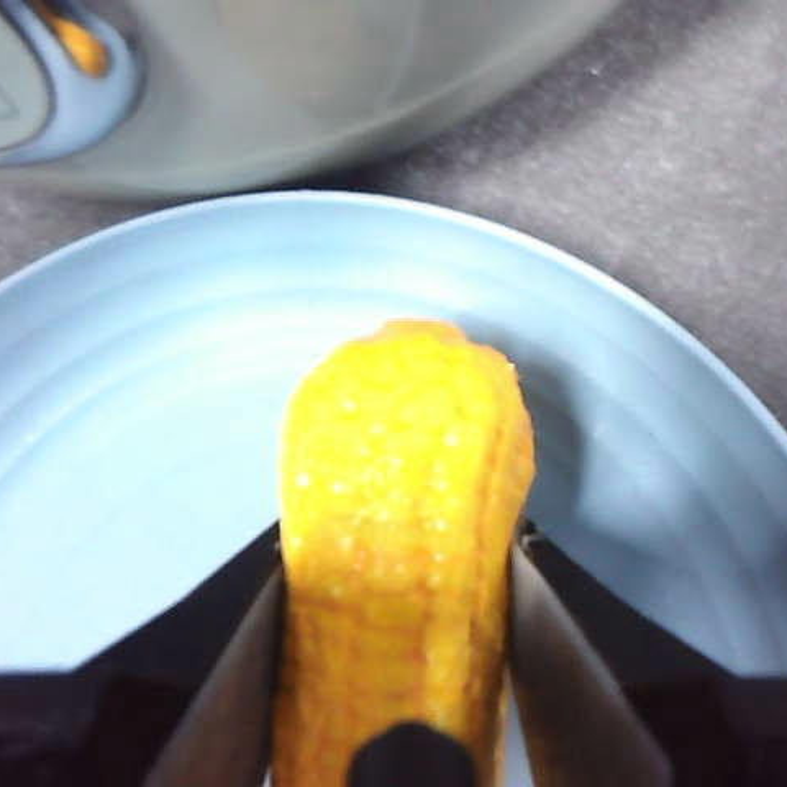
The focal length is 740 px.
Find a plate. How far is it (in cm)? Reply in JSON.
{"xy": [71, 443], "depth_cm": 15.2}
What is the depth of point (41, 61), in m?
0.096
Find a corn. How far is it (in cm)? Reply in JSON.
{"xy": [407, 441], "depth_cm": 10.4}
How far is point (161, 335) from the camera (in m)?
0.151
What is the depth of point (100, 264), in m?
0.145
